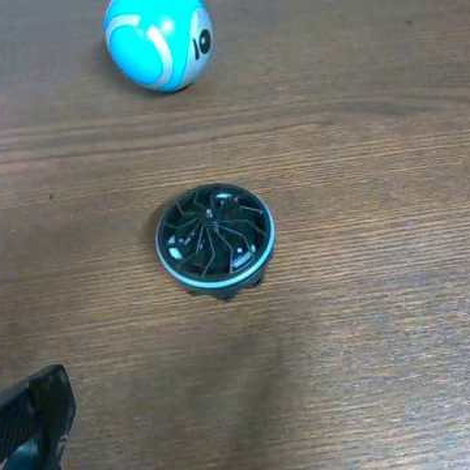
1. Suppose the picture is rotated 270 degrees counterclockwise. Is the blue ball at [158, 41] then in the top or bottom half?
Top
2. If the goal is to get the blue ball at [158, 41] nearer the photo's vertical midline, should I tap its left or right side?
Left
